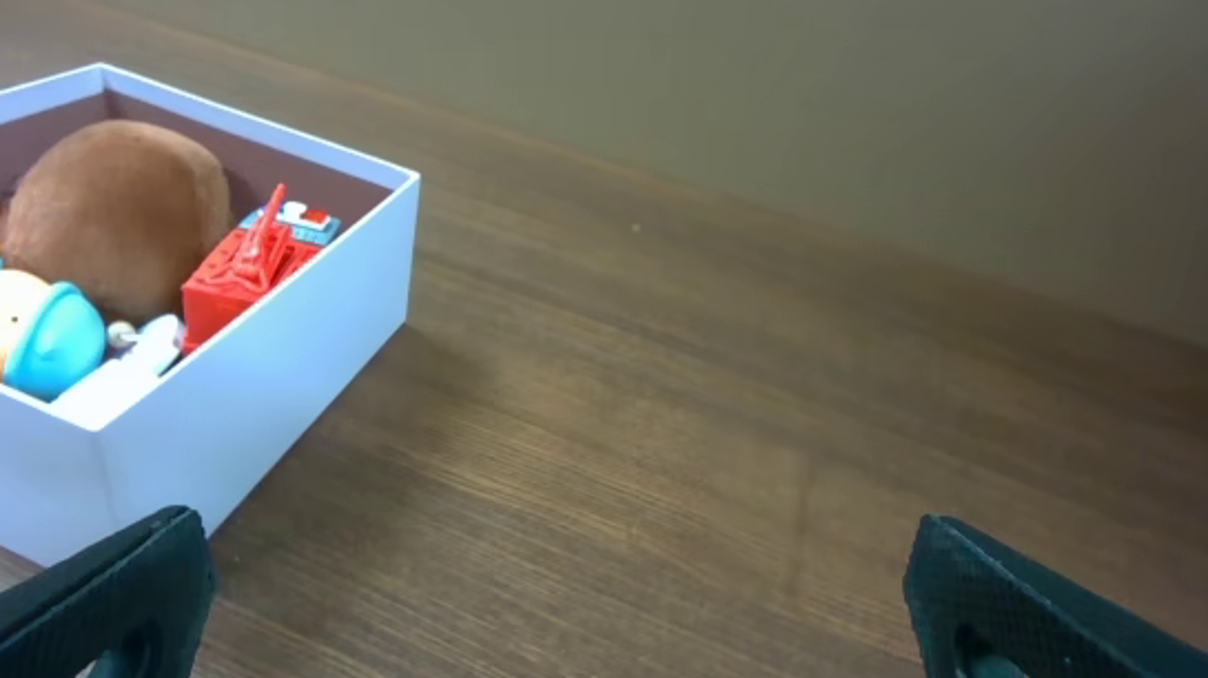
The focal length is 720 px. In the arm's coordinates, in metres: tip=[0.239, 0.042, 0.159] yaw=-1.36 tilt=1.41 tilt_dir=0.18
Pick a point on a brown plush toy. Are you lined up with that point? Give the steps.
Brown plush toy: pixel (114, 227)
Going straight down, the gripper lands: below the image
Gap right in the image ≈ -0.172 m
Gap up in the image ≈ 0.205 m
Image right, in the arm's axes = (cos(yaw), sin(yaw)) = (cos(-1.36), sin(-1.36)) = (0.209, -0.978)
Image up, in the arm's axes = (-sin(yaw), cos(yaw)) = (0.978, 0.209)
Move = gap right * image right + gap up * image up = -0.172 * (0.209, -0.978) + 0.205 * (0.978, 0.209) = (0.165, 0.211) m
Target = tip + move = (0.239, 0.042) + (0.165, 0.211) = (0.404, 0.253) m
Distance to move = sqrt(0.165^2 + 0.211^2) = 0.268 m
Lined up (within 0.02 m)? 0.268 >= 0.02, so no
